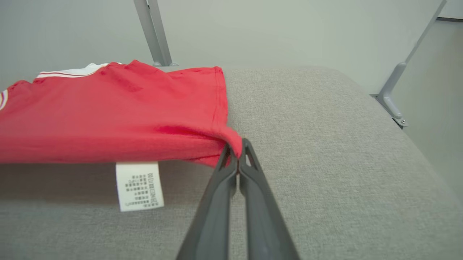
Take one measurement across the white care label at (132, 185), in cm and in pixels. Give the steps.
Physical size ≈ 2.4 cm
Edge pixels: (117, 187), (160, 182)
Size in the image = √((160 − 117)² + (187 − 182)²) = 43 px
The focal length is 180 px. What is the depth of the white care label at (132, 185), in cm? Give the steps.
Distance = focal length × physical size ÷ size in the image = 180 × 2.4 ÷ 43 = 10.0 cm
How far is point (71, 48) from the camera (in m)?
0.672
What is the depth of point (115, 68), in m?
0.332
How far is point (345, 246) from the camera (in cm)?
16.3
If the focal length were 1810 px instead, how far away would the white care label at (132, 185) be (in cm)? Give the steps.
Distance = focal length × physical size ÷ size in the image = 1810 × 2.4 ÷ 43 = 101.0 cm
